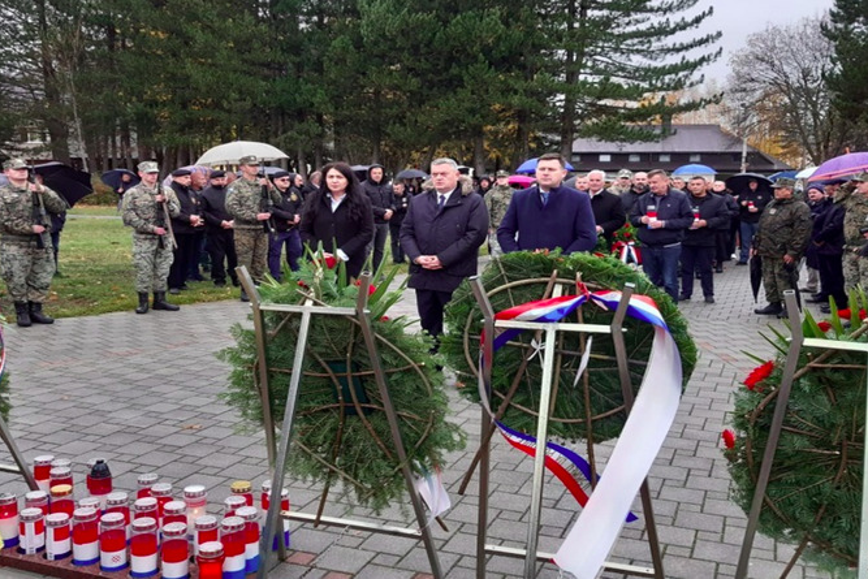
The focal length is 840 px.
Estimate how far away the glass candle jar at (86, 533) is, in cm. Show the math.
Edges: (85, 507), (85, 566)
Actual span ≈ 25.7 cm
Span in pixels = 566 - 507 = 59 px
Depth = focal length * actual span / span in pixels = 840 * 25.7 / 59 = 365.9 cm
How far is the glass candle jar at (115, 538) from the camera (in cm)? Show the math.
Edges: (113, 512), (113, 572)
Actual span ≈ 25.7 cm
Span in pixels = 572 - 512 = 60 px
Depth = focal length * actual span / span in pixels = 840 * 25.7 / 60 = 359.8 cm
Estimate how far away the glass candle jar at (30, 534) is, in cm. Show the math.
Edges: (32, 507), (32, 554)
Actual span ≈ 21.2 cm
Span in pixels = 554 - 507 = 47 px
Depth = focal length * actual span / span in pixels = 840 * 21.2 / 47 = 378.9 cm
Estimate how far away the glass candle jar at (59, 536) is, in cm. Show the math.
Edges: (58, 512), (58, 559)
Actual span ≈ 21.0 cm
Span in pixels = 559 - 512 = 47 px
Depth = focal length * actual span / span in pixels = 840 * 21.0 / 47 = 375.3 cm
